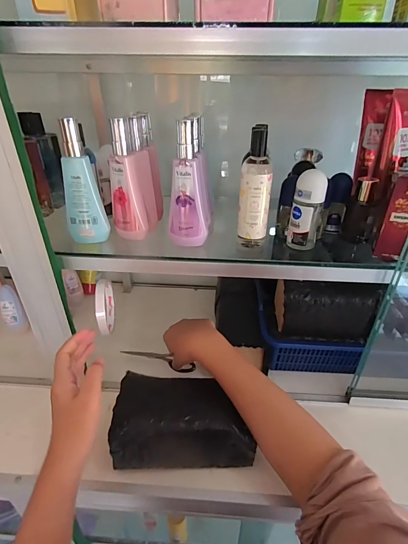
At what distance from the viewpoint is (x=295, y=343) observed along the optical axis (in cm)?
51.0

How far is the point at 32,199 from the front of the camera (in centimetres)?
36.3

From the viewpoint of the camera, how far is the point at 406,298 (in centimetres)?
122.3

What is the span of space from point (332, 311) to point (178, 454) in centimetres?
30.0

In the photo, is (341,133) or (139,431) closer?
(139,431)

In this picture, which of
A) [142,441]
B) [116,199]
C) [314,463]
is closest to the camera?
[314,463]

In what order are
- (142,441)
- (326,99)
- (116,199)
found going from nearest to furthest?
(142,441)
(116,199)
(326,99)

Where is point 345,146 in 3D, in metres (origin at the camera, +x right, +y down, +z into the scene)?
(0.315, -0.278, 0.689)

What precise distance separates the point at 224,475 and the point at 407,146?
0.515m

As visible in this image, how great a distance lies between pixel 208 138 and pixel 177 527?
927mm

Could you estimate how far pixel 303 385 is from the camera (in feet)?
1.858

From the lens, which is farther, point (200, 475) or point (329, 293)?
point (329, 293)

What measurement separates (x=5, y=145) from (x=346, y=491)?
1.622 ft

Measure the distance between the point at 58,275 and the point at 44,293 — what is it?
0.101 feet

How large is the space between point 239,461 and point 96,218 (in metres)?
0.380

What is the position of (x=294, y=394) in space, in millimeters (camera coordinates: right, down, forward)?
(168, 228, 558)

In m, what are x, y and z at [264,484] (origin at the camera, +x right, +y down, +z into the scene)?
(0.079, 0.275, 0.387)

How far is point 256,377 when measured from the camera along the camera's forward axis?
39.1cm

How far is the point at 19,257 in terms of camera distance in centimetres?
40.0

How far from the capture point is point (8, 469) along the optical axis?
0.410m

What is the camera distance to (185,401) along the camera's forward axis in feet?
1.316

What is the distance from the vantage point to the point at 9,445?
0.447 metres

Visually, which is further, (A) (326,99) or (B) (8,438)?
(A) (326,99)
